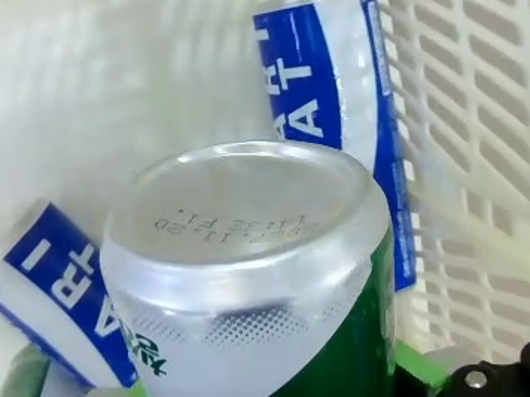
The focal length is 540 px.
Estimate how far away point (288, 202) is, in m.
0.093
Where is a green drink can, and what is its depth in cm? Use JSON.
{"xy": [255, 314], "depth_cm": 8.1}
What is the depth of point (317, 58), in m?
0.200
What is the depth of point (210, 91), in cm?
24.3
